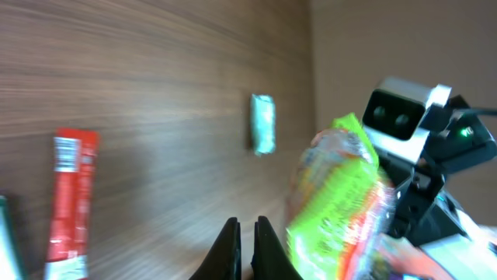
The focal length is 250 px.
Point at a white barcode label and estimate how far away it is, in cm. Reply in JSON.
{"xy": [66, 144], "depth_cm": 24.1}
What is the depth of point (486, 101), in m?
0.690
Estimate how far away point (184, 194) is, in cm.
37.6
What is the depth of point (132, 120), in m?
0.304
